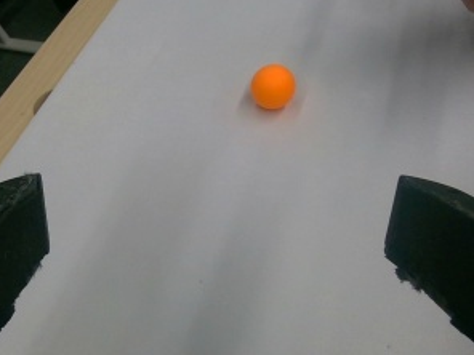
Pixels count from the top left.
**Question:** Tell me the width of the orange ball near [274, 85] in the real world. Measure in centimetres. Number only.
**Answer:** 3.8

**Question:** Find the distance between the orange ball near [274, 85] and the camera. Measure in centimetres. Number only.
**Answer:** 30.3

